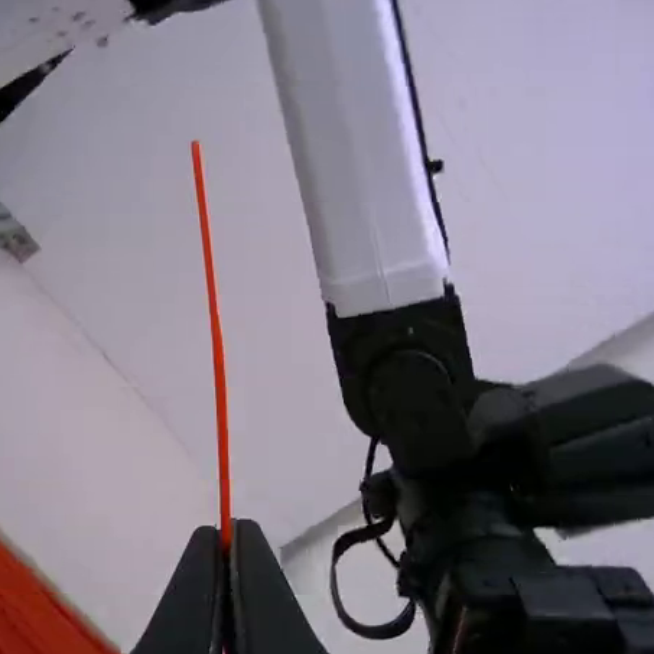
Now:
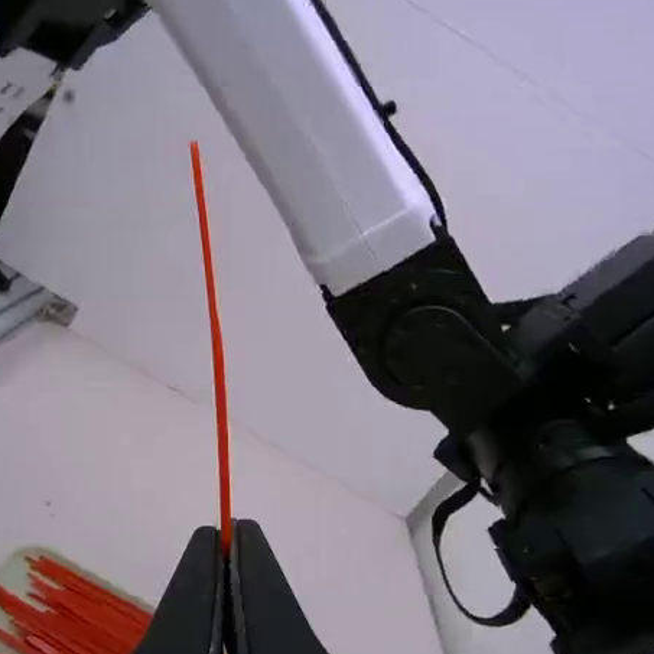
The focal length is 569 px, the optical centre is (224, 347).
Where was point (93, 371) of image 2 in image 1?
[34, 314]
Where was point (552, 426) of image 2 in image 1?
[476, 497]
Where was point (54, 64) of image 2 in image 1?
[132, 9]
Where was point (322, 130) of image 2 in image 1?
[373, 172]
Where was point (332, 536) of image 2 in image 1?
hidden
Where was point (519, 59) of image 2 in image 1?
[518, 172]
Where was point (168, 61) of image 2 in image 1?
[212, 47]
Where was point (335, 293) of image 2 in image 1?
moved
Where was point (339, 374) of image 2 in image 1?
[267, 396]
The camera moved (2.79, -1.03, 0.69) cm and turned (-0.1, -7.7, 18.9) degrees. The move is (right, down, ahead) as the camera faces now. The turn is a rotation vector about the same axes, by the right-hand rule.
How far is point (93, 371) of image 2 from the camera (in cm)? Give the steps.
Same point in image 1: (34, 314)
Lens distortion: small
Corrected for the turn = (34, 314) rotated by (0.1, 7.7, -18.9) degrees = (114, 363)
Disparity in x = 114 - 93 = 21 px
Pixels from centre = 114 - 224 = -110 px
Depth = (focal length · move right - pixels from centre · move ahead) / disparity = (569 · 2.79 - (-110) · 0.69) / 21 = (1587.51 - (-75.9)) / 21 = 1663.41 / 21 = 79.2 cm
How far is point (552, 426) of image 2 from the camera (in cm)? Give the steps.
Same point in image 1: (476, 497)
Lens distortion: small
Corrected for the turn = (476, 497) rotated by (0.1, 7.7, -18.9) degrees = (611, 398)
Disparity in x = 611 - 552 = 59 px
Pixels from centre = 611 - 224 = 387 px
Depth = (focal length · move right - pixels from centre · move ahead) / disparity = (569 · 2.79 - 387 · 0.69) / 59 = (1587.51 - 267.03) / 59 = 1320.48 / 59 = 22.4 cm
